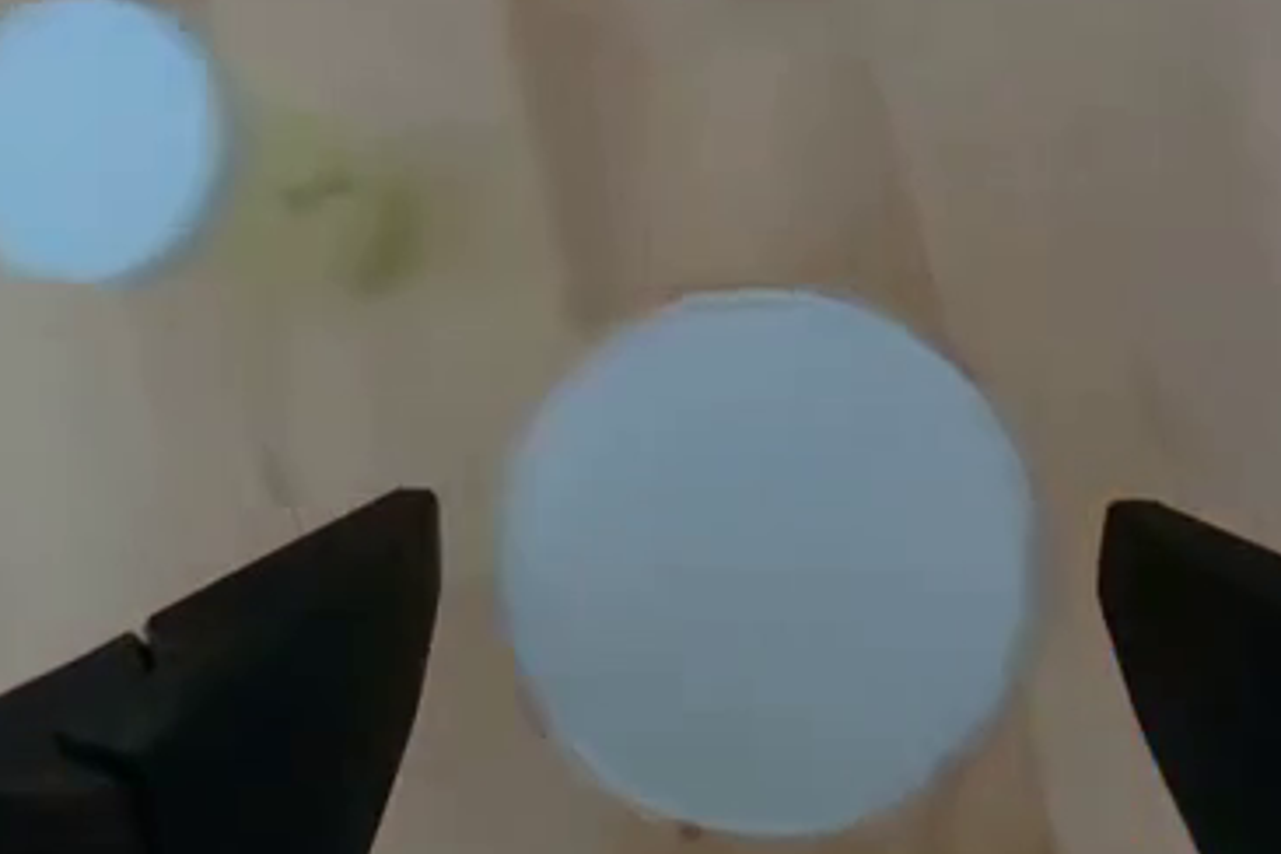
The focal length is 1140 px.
1. Please check if the white cap's width goes beyond 0.097 metres.
(A) No (B) Yes
A
2. From the camera, how far is the white cap?
(A) 0.188 metres (B) 0.099 metres
B
